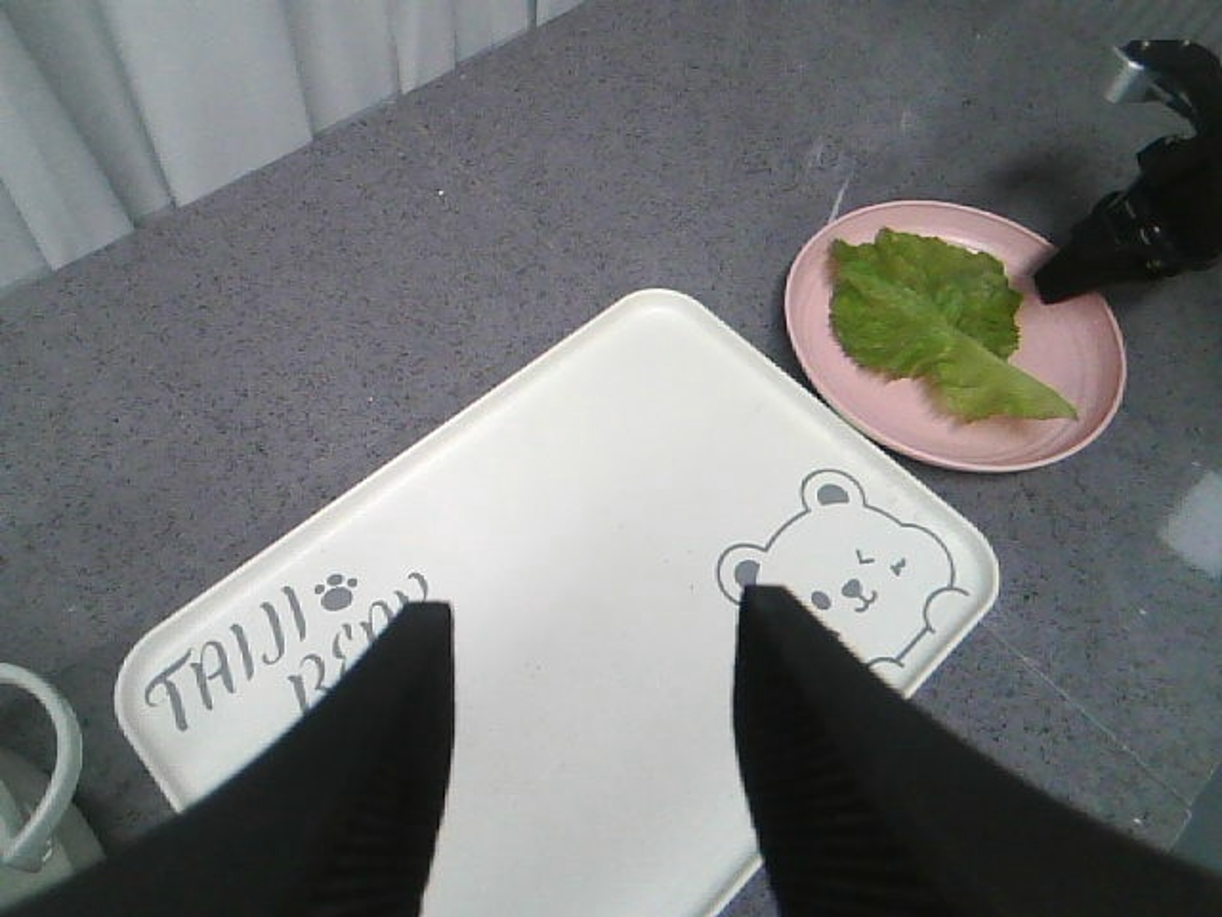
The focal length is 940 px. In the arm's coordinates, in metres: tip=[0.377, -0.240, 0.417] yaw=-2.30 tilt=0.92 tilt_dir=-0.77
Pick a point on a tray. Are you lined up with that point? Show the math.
Tray: pixel (592, 514)
Spot straight below the gripper: (531, 893)
Gap right in the picture ≈ 0.028 m
Gap up in the picture ≈ 0.179 m
Picture right, in the arm's axes = (cos(yaw), sin(yaw)) = (cos(-2.30), sin(-2.30)) = (-0.666, -0.746)
Picture up, in the arm's axes = (-sin(yaw), cos(yaw)) = (0.746, -0.666)
Move = gap right × picture right + gap up × picture up = 0.028 × (-0.666, -0.746) + 0.179 × (0.746, -0.666) = (0.115, -0.140) m
New position = tip + move = (0.377, -0.240) + (0.115, -0.140) = (0.492, -0.380) m
Length of the move = √(0.115² + (-0.140)²) = 0.181 m
Lined up (within 0.02 m)? 0.181 ≥ 0.02, so no
